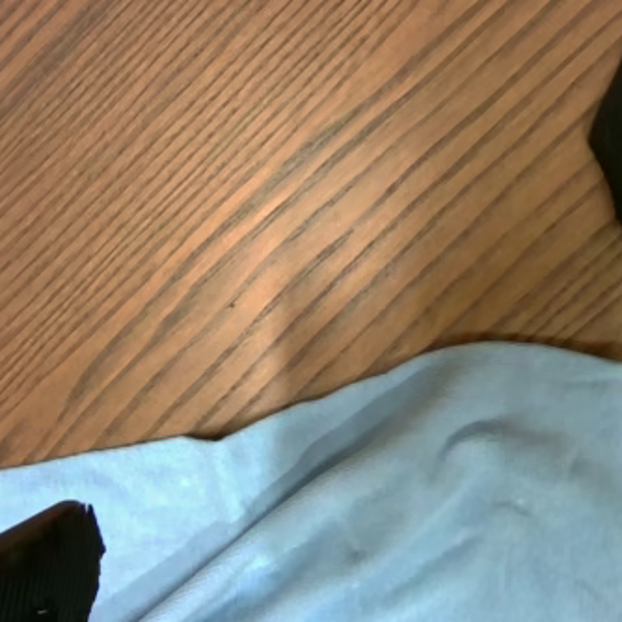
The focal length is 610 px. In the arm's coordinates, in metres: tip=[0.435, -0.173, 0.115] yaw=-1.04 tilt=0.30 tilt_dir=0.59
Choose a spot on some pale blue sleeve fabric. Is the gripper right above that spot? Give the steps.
Pale blue sleeve fabric: pixel (425, 514)
Where the gripper would land: (388, 370)
Offset right in the picture ≈ 0.014 m
Offset up in the picture ≈ -0.053 m
Picture right, in the arm's axes = (cos(yaw), sin(yaw)) = (cos(-1.04), sin(-1.04)) = (0.506, -0.862)
Picture up, in the arm's axes = (-sin(yaw), cos(yaw)) = (0.862, 0.506)
Move = offset right * picture right + offset up * picture up = 0.014 * (0.506, -0.862) + (-0.053) * (0.862, 0.506) = (-0.039, -0.039) m
Target = tip + move = (0.435, -0.173) + (-0.039, -0.039) = (0.396, -0.212) m
Length of the move = sqrt((-0.039)^2 + (-0.039)^2) = 0.055 m
Lined up (within 0.02 m)? 0.055 >= 0.02, so no
